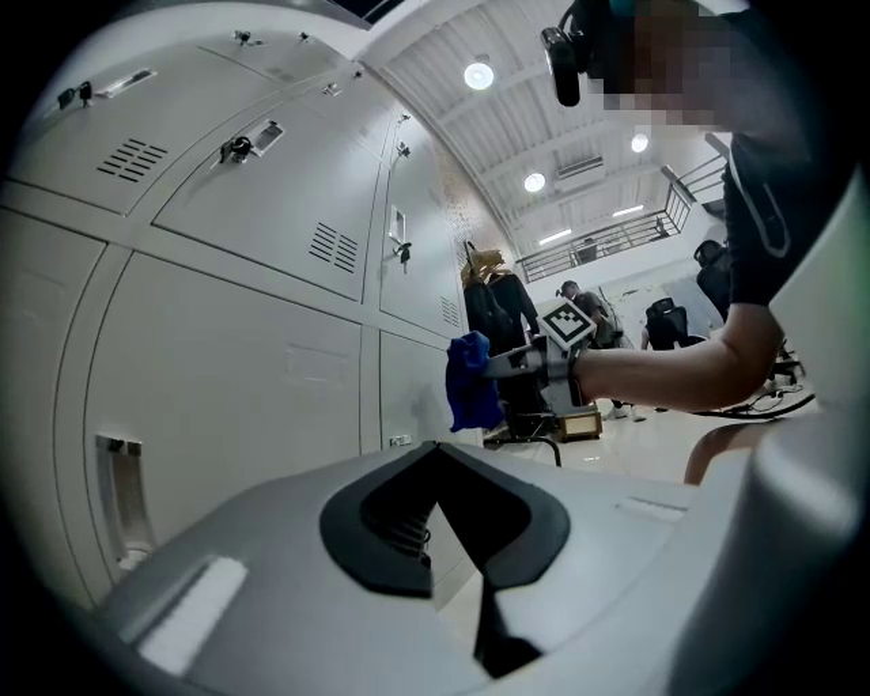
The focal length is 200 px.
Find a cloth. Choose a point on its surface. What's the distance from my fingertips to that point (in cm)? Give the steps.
Where the fingertips would meet: at (450, 441), depth ≈ 11.0 cm
Cloth: at (468, 381), depth ≈ 29.4 cm
Forward = object depth − fingertip depth = 29.4 − 11.0 = 18.4 cm
Right of the fingertips ≈ 3.9 cm
Down from the fingertips ≈ -0.3 cm
Distance = √(forward² + right² + down²) = √(18.4² + 3.9² + (-0.3)²) = 18.8 cm
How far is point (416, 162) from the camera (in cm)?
59.8
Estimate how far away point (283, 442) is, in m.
0.150
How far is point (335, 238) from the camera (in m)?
0.253
